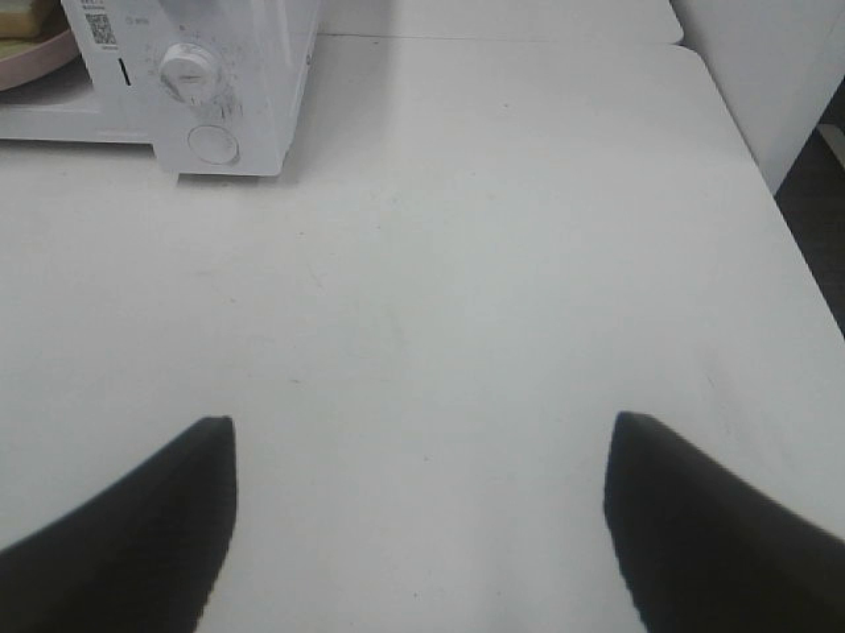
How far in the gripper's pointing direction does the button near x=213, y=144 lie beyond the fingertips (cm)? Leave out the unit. 40.1
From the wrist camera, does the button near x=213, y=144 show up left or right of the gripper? left
